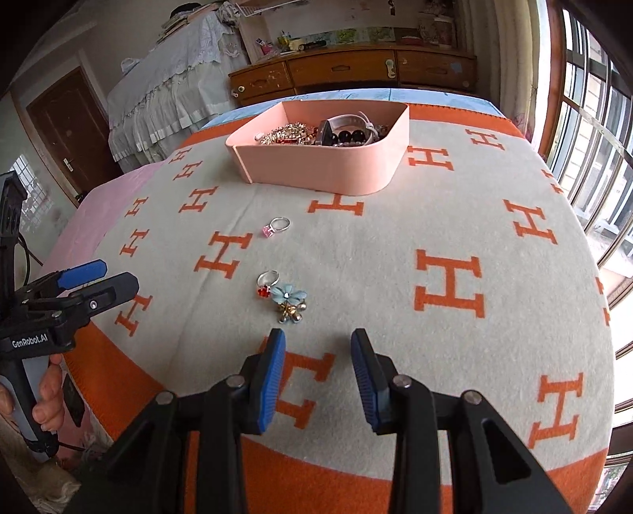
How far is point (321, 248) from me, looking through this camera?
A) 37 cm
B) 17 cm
B
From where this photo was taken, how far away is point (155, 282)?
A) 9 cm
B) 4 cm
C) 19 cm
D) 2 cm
C
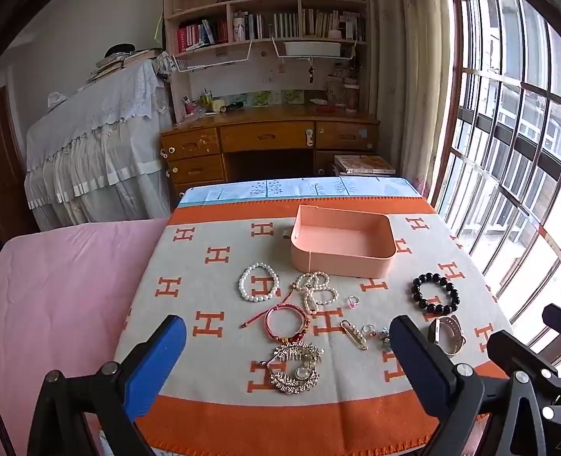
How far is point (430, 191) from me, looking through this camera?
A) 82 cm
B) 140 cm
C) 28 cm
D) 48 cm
A
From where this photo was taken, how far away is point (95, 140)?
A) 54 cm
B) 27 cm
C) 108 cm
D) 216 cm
C
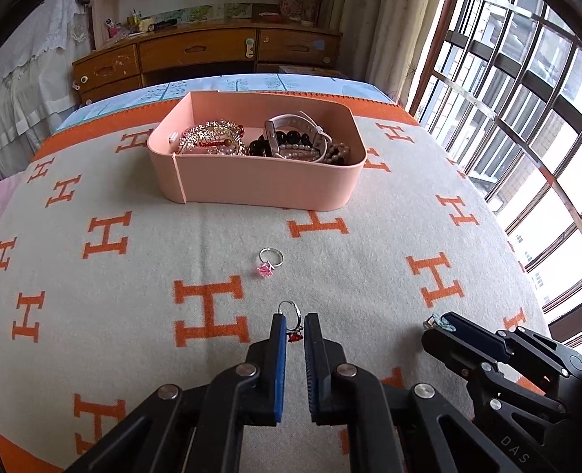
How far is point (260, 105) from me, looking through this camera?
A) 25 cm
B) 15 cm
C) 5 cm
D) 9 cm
A
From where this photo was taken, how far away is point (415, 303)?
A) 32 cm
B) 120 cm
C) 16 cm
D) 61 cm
C
